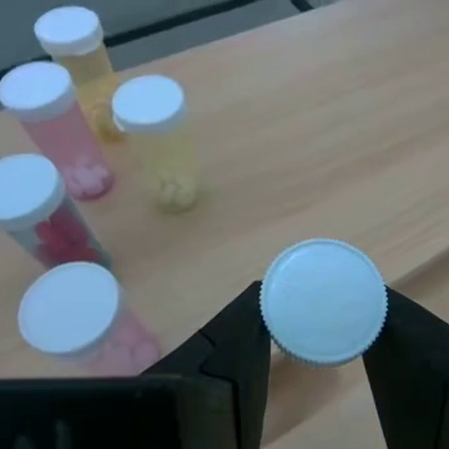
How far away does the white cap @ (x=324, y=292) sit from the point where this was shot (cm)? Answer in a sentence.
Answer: The white cap @ (x=324, y=292) is at a depth of 8.3 centimetres.
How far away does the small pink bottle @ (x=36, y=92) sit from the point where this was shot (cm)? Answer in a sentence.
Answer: The small pink bottle @ (x=36, y=92) is at a depth of 14.6 centimetres.
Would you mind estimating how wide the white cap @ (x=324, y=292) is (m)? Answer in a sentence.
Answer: A grasp on the white cap @ (x=324, y=292) requires a jaw opening of about 0.026 metres.
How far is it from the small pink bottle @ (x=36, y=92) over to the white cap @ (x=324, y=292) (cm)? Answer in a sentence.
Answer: distance from the small pink bottle @ (x=36, y=92) to the white cap @ (x=324, y=292) is roughly 13.2 centimetres
